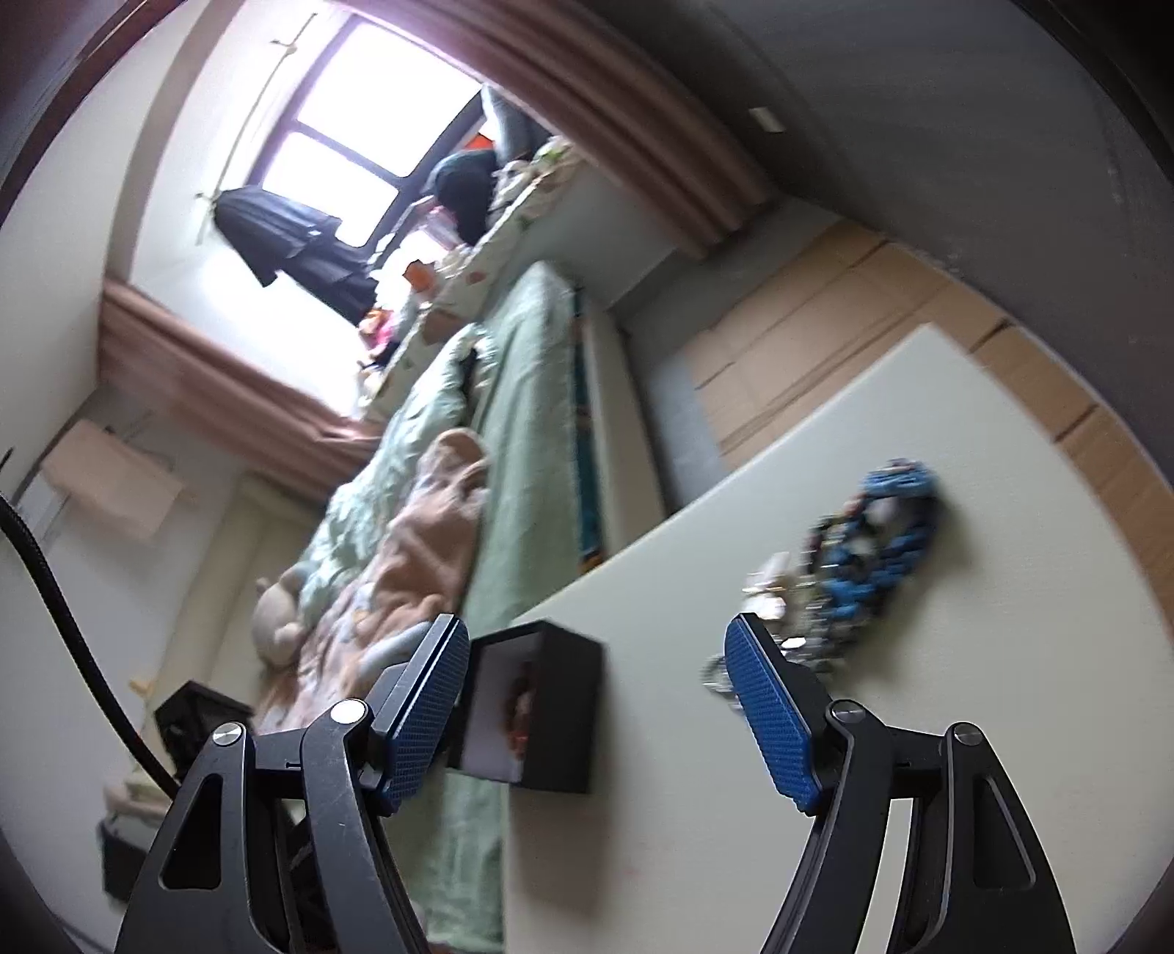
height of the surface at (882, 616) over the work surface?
approx. 0 mm

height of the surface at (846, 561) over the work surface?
approx. 15 mm

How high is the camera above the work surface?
approx. 218 mm

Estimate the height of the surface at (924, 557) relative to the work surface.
approx. 0 mm

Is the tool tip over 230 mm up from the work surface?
nope

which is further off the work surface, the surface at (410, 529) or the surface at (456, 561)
the surface at (410, 529)

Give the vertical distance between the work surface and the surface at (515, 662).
approx. 20 mm

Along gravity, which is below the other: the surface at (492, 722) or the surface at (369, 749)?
the surface at (492, 722)

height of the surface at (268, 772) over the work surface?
approx. 211 mm

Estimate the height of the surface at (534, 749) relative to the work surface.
approx. 52 mm

